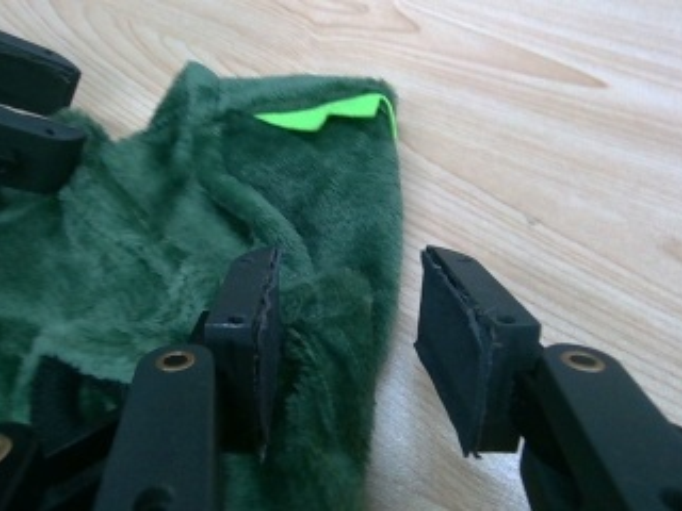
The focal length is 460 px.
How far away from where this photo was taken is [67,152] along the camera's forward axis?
4.98 inches

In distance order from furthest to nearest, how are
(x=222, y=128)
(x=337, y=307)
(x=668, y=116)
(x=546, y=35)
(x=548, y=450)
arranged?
1. (x=546, y=35)
2. (x=668, y=116)
3. (x=222, y=128)
4. (x=337, y=307)
5. (x=548, y=450)

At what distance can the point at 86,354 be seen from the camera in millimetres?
90

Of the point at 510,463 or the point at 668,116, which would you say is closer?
the point at 510,463

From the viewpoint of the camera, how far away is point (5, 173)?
0.389 ft

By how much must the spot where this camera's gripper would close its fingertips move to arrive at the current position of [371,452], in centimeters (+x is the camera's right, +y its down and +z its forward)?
(0.6, 4.3, 0.4)

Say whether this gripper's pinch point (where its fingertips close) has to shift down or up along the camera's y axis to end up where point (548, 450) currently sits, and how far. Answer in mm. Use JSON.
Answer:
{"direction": "down", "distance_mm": 19}

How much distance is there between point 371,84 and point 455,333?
0.299ft

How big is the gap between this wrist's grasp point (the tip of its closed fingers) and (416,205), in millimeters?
48

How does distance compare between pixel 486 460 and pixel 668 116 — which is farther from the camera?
pixel 668 116

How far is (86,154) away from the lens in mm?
142

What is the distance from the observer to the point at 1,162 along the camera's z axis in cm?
11.7

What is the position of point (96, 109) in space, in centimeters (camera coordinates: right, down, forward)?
(-10.0, -6.0, 18.3)

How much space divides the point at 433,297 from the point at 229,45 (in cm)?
15.5

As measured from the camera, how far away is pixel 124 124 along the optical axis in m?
0.178

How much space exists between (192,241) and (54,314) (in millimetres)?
38

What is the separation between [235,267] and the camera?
87 millimetres

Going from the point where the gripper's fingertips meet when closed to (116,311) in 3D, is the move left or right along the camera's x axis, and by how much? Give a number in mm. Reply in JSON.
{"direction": "left", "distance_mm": 54}

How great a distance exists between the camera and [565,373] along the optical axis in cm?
6.5

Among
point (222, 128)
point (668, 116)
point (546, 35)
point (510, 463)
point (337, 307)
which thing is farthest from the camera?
point (546, 35)

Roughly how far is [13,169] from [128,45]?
0.107m

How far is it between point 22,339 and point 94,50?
0.510ft

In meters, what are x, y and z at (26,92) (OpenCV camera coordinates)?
(-0.112, -0.058, 0.158)

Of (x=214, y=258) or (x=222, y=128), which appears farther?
(x=222, y=128)

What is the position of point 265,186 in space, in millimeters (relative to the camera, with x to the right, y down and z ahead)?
(-20, -18, 122)

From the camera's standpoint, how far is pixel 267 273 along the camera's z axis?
84 millimetres

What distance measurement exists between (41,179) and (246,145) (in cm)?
6.0
